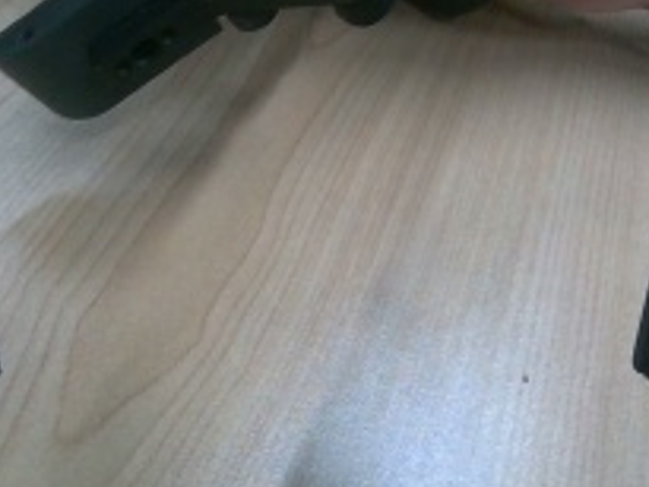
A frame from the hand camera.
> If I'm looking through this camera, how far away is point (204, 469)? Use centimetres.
12.6 centimetres
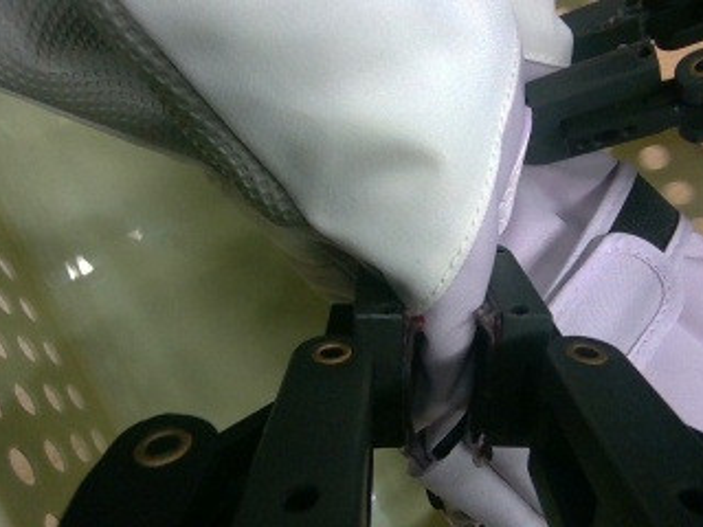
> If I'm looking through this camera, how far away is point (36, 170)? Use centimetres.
17.8 centimetres
